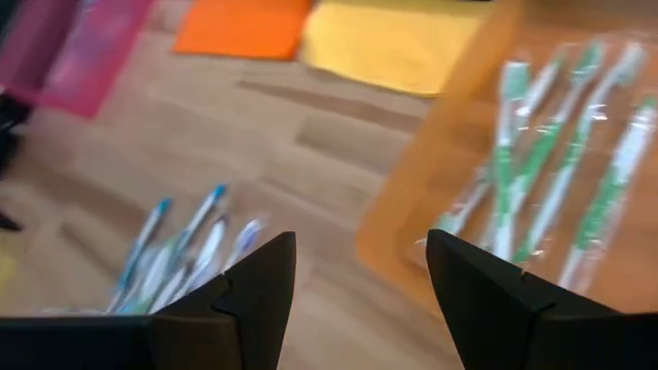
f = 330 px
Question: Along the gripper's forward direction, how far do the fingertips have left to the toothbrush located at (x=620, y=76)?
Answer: 15 cm

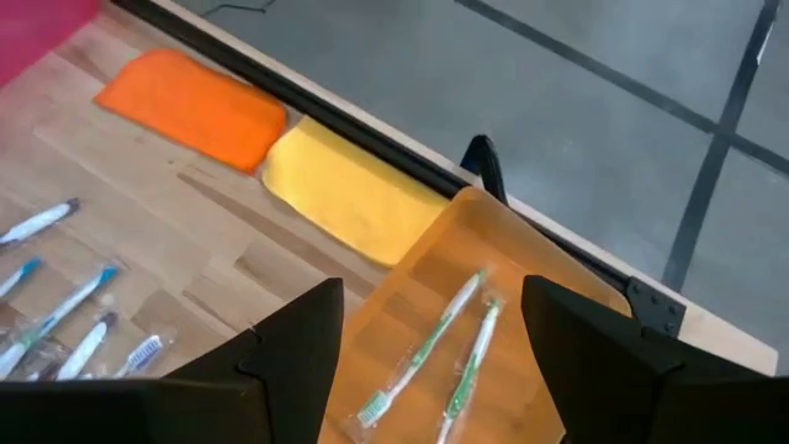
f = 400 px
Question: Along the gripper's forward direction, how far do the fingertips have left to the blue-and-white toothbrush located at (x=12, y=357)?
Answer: 18 cm

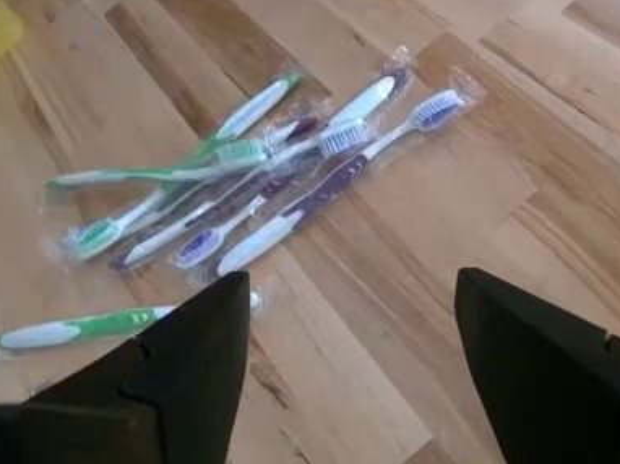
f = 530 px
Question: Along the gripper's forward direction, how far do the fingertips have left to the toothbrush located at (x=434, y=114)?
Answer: 21 cm

